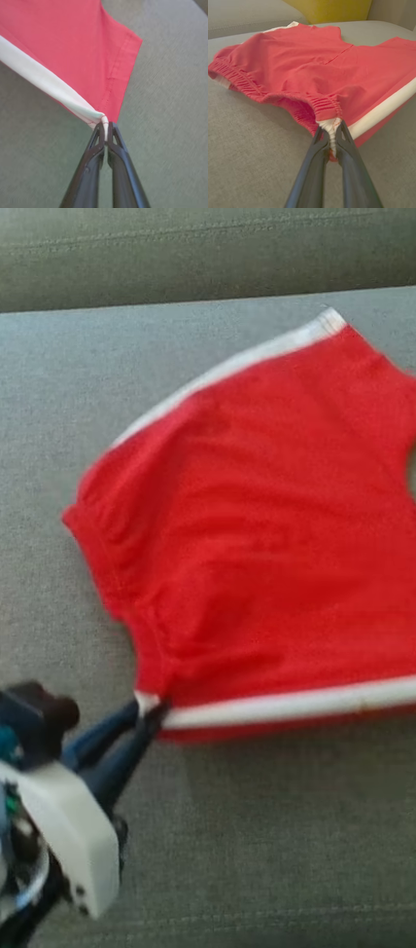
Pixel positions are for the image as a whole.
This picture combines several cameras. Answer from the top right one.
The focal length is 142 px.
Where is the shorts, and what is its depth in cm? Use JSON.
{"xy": [326, 66], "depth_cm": 21.0}
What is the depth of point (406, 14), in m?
0.672
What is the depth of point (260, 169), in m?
0.133
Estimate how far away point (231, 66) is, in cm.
16.4
